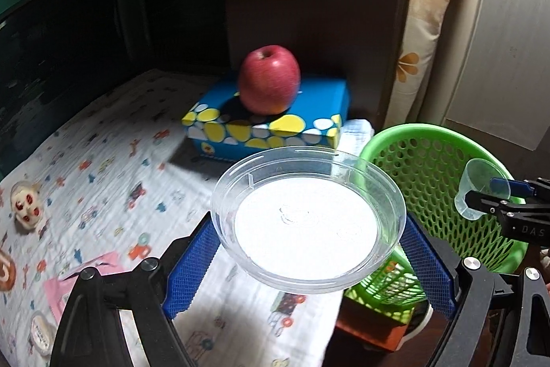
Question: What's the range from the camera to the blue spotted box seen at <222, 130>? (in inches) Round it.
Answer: 12 inches

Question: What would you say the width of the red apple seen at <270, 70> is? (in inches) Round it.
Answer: 3 inches

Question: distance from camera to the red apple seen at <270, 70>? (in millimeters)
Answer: 275 millimeters

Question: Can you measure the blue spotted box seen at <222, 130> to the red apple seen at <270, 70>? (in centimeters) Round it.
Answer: 10 centimeters

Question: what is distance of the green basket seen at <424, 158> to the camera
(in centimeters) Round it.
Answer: 39 centimeters

